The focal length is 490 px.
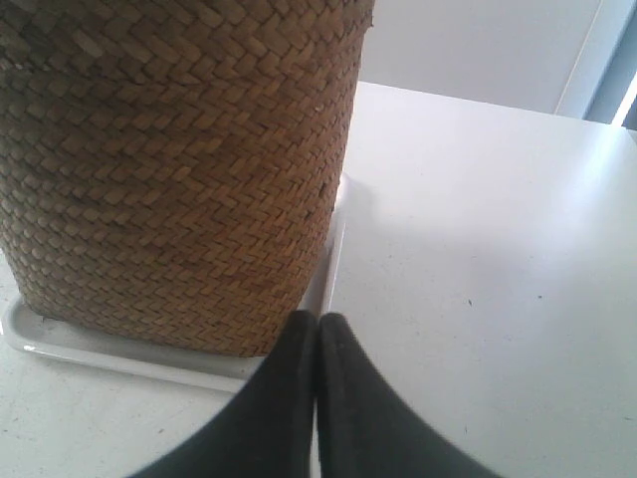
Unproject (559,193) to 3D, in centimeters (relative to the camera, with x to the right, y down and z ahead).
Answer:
(24.8, -2.5, 50.6)

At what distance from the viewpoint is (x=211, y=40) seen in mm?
169

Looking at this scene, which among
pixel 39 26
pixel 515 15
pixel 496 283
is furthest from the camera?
pixel 515 15

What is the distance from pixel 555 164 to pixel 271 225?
1.434ft

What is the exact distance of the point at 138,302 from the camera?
264mm

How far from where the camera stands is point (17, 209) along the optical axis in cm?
22.9

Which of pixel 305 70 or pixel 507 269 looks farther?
pixel 507 269

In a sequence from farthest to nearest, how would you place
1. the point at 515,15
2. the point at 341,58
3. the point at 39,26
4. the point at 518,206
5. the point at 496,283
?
the point at 515,15 → the point at 518,206 → the point at 496,283 → the point at 341,58 → the point at 39,26

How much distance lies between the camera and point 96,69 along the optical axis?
172 mm

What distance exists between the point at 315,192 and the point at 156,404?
15.1 centimetres

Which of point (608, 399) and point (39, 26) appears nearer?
point (39, 26)

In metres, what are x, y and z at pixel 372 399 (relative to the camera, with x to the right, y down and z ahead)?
(0.009, 0.029, 0.078)

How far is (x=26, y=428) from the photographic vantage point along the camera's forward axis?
0.857 ft

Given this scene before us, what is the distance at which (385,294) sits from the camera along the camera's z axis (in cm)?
36.5

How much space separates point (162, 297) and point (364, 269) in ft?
0.568

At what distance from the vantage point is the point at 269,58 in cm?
18.1

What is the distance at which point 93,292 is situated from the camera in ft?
0.866

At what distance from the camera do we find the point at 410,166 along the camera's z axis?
523mm

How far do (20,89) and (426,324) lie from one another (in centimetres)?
27.6

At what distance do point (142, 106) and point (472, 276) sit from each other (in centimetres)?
29.3

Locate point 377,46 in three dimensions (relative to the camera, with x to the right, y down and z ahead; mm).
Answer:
(110, -312, 894)

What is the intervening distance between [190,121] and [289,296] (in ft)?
0.434

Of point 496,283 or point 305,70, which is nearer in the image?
point 305,70
